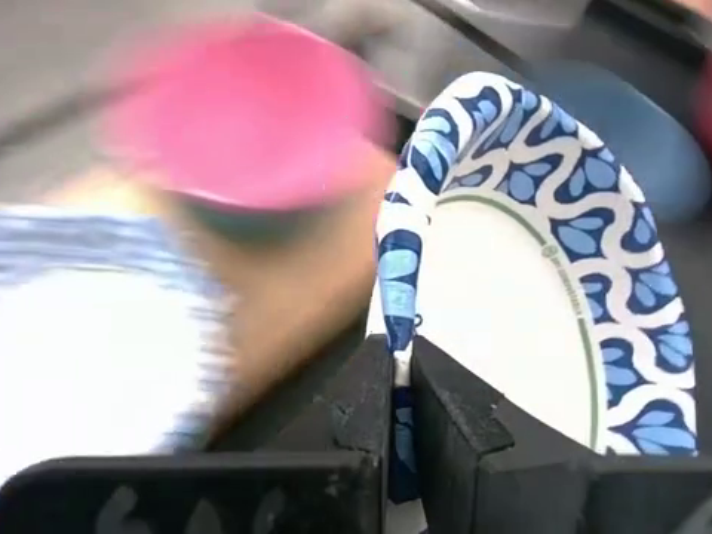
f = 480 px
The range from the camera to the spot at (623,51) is 58.6cm.
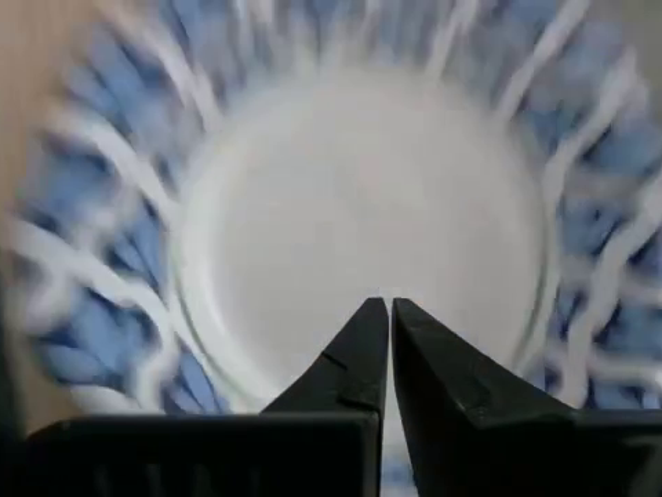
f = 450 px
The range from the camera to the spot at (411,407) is 8.5cm.
